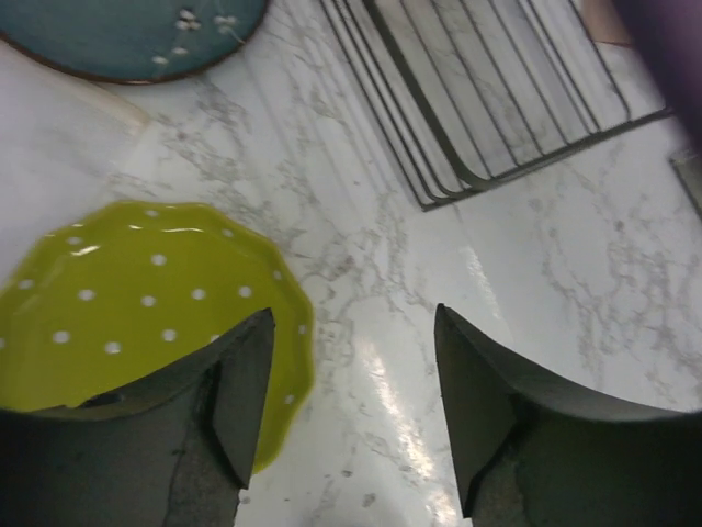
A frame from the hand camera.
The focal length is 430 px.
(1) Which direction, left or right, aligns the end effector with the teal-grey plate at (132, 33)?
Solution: Left
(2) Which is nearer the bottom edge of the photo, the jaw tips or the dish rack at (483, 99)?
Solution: The jaw tips
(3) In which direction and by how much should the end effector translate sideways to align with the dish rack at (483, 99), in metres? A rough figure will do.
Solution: 0.12 m right
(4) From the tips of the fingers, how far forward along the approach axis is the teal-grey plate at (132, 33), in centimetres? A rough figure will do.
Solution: 25 cm
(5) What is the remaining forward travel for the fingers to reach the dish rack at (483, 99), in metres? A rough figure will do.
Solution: 0.29 m
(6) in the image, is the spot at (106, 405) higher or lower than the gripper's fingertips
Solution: Lower
